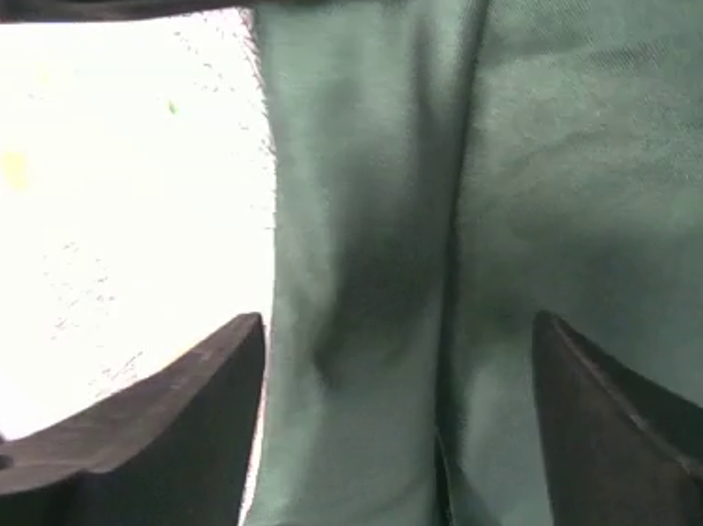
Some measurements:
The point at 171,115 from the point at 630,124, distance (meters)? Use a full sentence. A straight line from the point at 171,115 to the point at 630,124 would be 0.129 m long.
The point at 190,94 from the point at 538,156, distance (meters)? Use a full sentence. A straight line from the point at 190,94 to the point at 538,156 would be 0.102 m long.
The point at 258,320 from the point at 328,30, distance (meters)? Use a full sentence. A straight line from the point at 258,320 to the point at 328,30 would be 0.075 m long.
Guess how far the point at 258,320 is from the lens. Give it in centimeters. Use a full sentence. The camera is separated from the point at 258,320 by 14.2 cm.
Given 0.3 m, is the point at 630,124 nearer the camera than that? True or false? true
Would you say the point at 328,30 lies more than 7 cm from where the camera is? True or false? true
